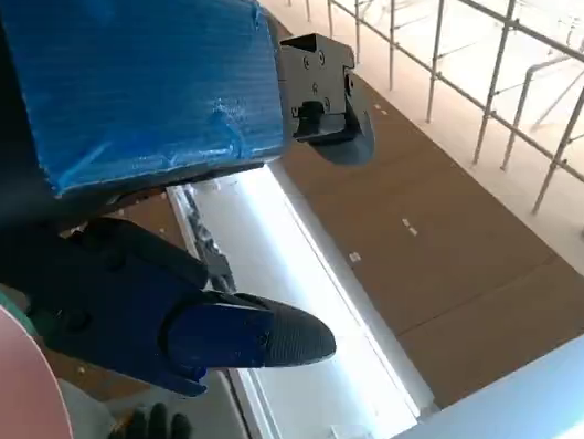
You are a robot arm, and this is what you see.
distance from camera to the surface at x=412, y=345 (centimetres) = 204.5
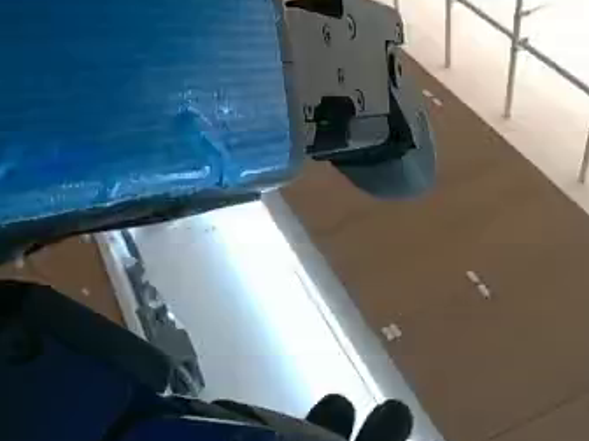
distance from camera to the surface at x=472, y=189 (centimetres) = 278.6
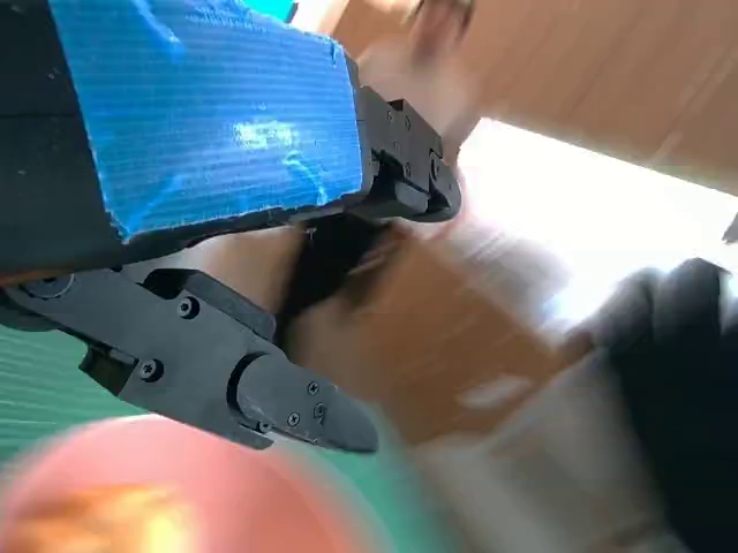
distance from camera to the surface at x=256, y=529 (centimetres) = 30.1
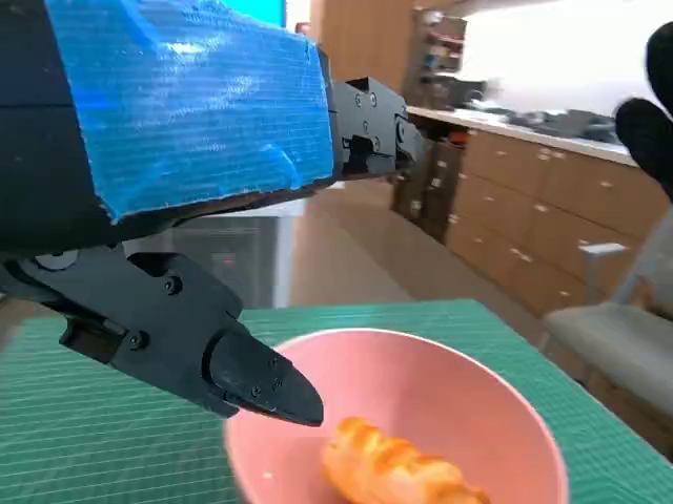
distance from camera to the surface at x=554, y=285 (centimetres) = 199.5
